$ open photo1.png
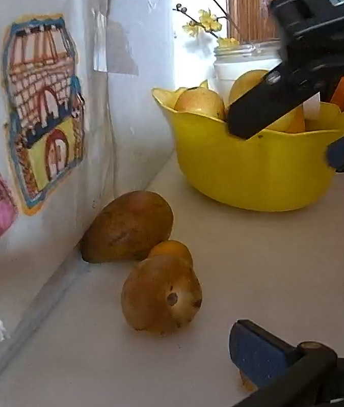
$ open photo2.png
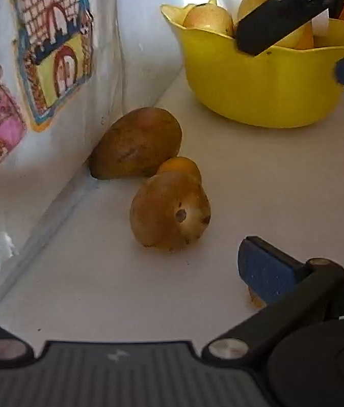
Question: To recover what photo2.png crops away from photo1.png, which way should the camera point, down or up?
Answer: up

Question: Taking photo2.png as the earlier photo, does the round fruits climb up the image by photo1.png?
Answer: no

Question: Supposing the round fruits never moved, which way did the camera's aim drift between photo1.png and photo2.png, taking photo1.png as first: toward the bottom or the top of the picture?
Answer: the bottom

